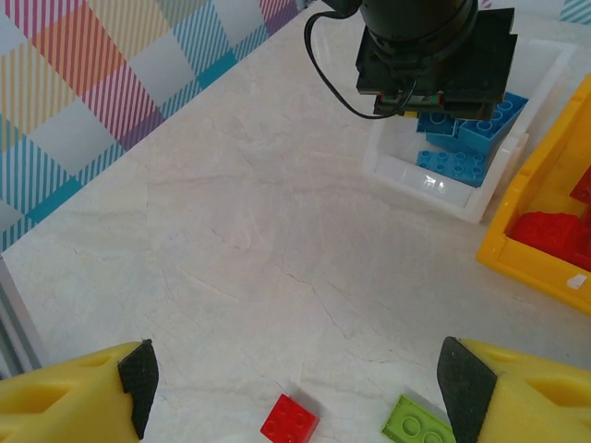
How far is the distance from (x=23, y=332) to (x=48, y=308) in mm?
36

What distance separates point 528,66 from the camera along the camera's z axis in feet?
1.145

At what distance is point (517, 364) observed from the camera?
0.074 meters

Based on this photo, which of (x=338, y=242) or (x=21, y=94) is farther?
(x=21, y=94)

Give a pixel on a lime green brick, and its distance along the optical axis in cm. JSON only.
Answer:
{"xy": [416, 424], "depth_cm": 25.6}

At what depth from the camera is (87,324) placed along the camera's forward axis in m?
0.385

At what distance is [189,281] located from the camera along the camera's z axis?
383 mm

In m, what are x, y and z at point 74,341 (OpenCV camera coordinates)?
(-0.227, 0.125, 0.376)

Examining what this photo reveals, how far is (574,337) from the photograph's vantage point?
10.56 inches

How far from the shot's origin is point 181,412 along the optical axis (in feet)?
1.018

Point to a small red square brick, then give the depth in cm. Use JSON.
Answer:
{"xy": [289, 418], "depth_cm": 27.0}

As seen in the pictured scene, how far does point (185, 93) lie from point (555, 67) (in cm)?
52.9

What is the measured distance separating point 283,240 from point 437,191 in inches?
6.17

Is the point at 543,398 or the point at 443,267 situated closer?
the point at 543,398

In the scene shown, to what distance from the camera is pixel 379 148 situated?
352 mm

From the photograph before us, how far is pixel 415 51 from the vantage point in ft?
0.678

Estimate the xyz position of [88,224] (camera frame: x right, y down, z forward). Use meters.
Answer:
(-0.265, 0.002, 0.470)

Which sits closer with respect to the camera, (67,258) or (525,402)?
(525,402)

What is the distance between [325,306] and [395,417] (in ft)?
0.344
